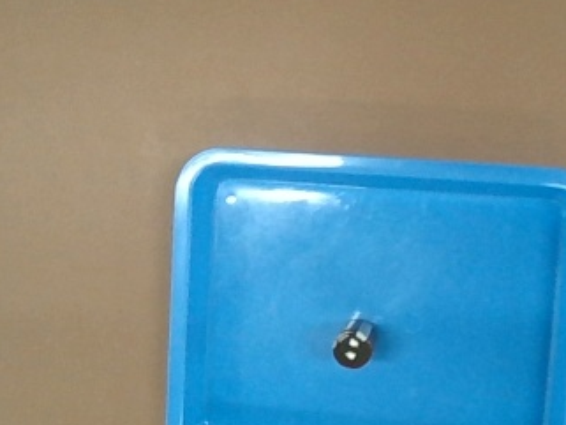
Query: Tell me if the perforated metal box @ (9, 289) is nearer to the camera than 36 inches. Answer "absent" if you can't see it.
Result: absent
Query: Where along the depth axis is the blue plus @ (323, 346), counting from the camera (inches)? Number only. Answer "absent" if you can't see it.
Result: absent
